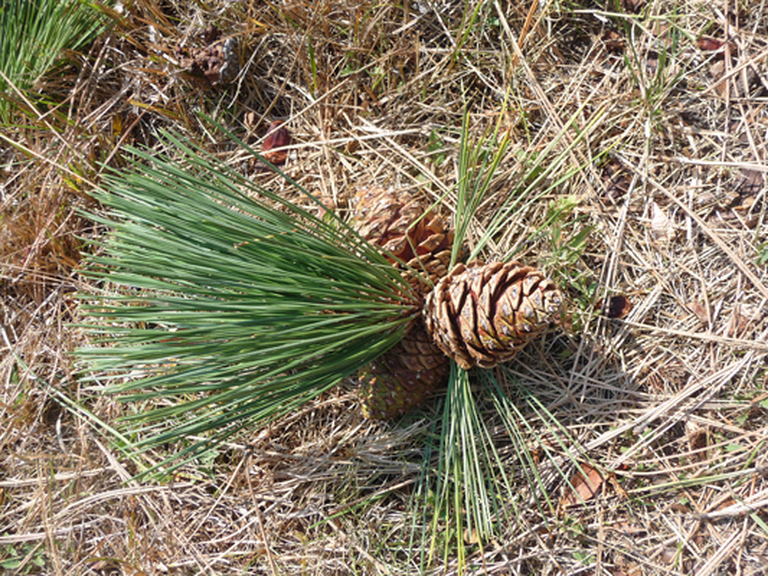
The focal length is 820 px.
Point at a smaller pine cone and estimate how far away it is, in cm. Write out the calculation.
Position in the image: (490, 311)
Opposite edges: (427, 329), (559, 293)
Apparent size = sqrt((559 - 427)**2 + (329 - 293)**2) = 137 px
Actual size ~ 8.7 cm
Depth = focal length * actual size / apparent size = 820 * 8.7 / 137 = 52.1 cm
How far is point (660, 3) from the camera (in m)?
0.592
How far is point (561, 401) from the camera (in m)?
0.570
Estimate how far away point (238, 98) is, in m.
0.694
